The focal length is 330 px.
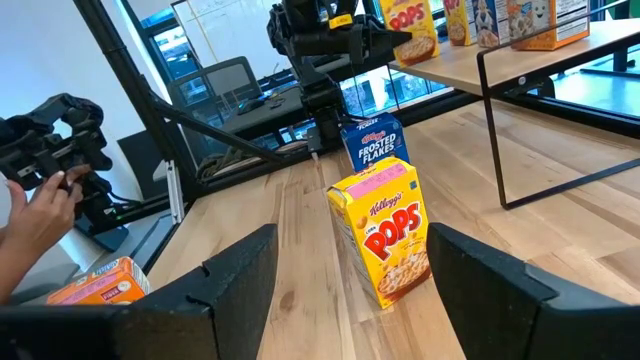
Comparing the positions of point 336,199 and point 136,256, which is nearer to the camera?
point 336,199

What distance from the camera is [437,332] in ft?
0.88

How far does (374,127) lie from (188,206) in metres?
0.53

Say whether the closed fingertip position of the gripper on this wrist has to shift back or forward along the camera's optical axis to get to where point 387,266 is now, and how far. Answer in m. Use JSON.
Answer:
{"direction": "forward", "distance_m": 0.185}

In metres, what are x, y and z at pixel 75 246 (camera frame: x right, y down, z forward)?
(-2.184, 0.571, 2.790)

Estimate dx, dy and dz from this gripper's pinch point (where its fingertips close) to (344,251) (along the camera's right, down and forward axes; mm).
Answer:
(12, 70, 300)

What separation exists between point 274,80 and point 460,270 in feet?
11.25

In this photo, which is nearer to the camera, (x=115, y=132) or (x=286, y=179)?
(x=286, y=179)

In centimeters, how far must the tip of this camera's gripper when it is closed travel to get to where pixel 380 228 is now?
17.6

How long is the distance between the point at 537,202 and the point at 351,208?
247mm

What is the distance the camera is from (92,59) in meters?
3.08

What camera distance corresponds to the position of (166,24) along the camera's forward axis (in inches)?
131.09

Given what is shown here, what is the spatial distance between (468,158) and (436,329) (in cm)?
32.0

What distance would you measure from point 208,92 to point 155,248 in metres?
1.29

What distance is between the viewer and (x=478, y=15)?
1.562 ft

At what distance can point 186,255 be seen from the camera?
0.54 m

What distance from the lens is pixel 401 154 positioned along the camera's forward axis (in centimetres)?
43.0

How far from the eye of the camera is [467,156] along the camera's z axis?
522 millimetres

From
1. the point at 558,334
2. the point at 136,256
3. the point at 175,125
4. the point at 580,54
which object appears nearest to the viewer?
the point at 558,334

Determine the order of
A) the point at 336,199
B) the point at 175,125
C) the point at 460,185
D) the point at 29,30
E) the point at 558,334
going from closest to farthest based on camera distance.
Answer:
the point at 558,334
the point at 336,199
the point at 460,185
the point at 175,125
the point at 29,30

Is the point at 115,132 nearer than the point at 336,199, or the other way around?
the point at 336,199

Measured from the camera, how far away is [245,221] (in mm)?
582

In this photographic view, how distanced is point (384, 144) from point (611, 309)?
1.259 ft

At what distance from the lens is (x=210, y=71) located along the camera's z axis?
5.607ft

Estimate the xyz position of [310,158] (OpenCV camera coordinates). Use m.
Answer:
(-0.037, -0.053, 0.767)

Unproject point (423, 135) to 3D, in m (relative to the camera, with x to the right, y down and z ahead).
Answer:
(0.199, -0.093, 0.662)

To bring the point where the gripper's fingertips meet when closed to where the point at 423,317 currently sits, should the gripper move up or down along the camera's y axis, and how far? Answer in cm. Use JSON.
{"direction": "down", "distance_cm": 10.3}
